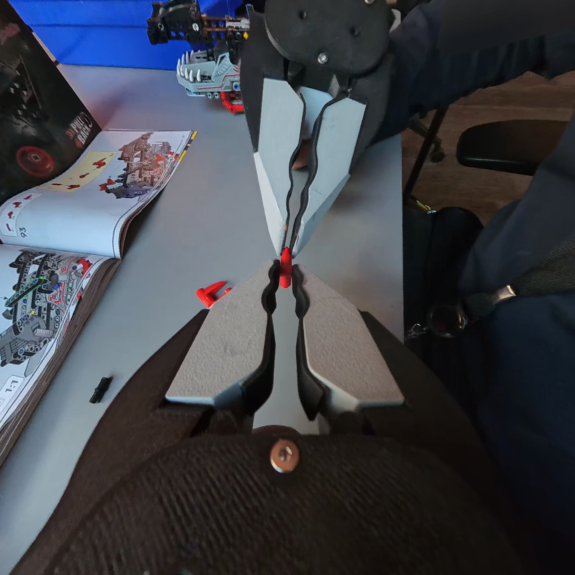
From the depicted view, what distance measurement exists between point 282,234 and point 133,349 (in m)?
0.136

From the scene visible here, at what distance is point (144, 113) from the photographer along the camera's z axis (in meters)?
0.327

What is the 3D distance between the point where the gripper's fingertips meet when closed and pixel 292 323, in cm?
4.7

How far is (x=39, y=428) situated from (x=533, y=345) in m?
0.310

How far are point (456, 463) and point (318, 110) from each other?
7.67 inches

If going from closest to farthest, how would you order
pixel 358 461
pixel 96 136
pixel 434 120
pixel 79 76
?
pixel 358 461, pixel 96 136, pixel 79 76, pixel 434 120

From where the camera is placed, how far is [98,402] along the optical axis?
15.9 cm

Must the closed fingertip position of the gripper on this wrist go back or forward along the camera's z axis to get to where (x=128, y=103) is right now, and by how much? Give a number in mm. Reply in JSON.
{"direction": "forward", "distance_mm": 191}

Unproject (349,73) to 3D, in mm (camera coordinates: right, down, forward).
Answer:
(36, -126, 141)

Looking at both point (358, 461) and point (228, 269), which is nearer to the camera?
point (358, 461)

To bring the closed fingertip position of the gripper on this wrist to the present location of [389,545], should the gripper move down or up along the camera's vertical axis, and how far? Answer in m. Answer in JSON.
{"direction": "down", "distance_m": 0.057}

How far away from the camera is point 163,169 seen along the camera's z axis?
10.57 inches

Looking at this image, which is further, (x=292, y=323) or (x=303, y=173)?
(x=303, y=173)

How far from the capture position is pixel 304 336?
85mm

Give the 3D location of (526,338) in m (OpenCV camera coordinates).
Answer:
(0.145, 0.031, 0.147)

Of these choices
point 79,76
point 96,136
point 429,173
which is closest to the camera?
point 96,136

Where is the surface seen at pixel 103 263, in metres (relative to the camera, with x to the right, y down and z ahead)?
(-0.150, -0.019, 0.198)

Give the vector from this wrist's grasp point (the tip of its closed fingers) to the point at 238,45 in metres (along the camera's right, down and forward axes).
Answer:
(-0.051, -0.240, 0.102)

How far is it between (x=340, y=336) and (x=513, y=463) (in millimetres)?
159

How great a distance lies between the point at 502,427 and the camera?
0.149 m

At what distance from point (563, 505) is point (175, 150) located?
1.374 feet

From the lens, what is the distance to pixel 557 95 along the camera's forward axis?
4.487 ft

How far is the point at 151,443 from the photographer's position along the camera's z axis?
0.182 feet

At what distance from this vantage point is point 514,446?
0.469 ft

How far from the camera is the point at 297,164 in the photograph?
0.223m

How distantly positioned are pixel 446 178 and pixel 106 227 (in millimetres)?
1389
